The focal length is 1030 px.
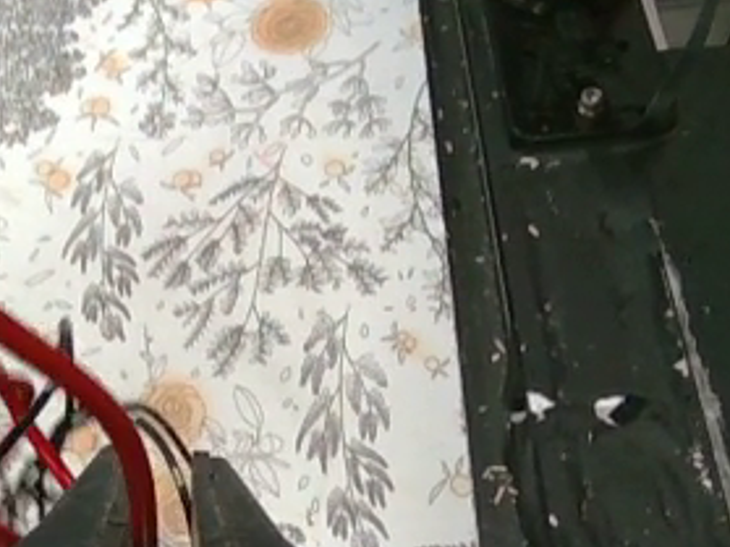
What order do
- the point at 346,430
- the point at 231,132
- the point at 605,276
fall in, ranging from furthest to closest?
the point at 231,132 → the point at 605,276 → the point at 346,430

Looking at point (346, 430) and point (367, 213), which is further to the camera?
point (367, 213)

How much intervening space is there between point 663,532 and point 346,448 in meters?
0.115

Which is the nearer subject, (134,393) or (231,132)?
(134,393)

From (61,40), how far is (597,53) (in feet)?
0.861

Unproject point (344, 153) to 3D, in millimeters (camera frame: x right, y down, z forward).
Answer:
(-11, -54, 479)

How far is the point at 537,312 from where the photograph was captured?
43.3 centimetres

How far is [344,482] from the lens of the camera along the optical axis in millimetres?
387

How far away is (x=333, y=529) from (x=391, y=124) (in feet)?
0.649

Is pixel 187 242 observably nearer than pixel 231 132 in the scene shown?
Yes

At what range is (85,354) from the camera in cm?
42.0

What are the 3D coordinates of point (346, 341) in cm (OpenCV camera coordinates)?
(-0.8, 2.8, 42.2)

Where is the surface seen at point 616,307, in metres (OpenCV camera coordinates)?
(0.098, 0.014, 0.433)

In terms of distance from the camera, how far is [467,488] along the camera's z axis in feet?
1.268

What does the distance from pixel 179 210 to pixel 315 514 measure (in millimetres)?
158

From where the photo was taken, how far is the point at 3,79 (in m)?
0.512

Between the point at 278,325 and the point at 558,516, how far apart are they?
0.431 feet

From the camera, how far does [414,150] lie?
1.571 feet

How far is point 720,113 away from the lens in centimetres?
48.6

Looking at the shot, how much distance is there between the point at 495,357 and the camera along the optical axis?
422 mm

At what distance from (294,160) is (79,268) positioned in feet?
0.359

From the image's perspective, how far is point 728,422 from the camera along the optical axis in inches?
15.77

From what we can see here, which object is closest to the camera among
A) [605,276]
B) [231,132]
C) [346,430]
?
[346,430]
